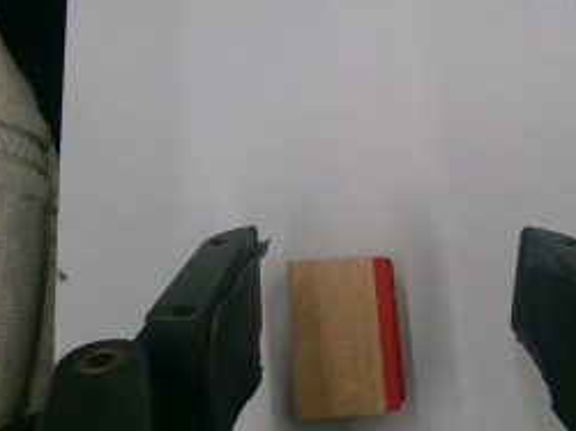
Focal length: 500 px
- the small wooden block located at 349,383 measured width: 2.4 centimeters
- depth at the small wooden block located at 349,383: 11.4 centimeters
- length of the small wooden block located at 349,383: 3.5 centimeters
